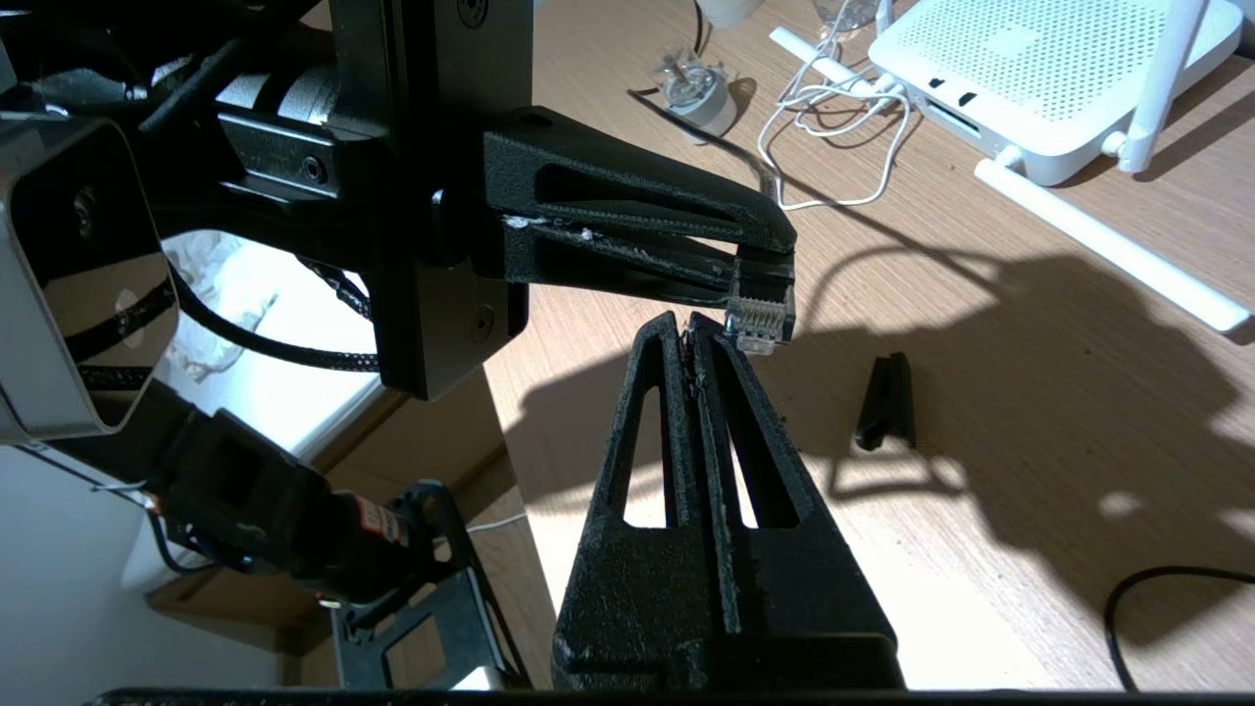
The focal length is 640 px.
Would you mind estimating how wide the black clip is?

Somewhere near 2.7 cm.

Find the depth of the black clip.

It's 36.4 cm away.

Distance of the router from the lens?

I'd say 35.3 cm.

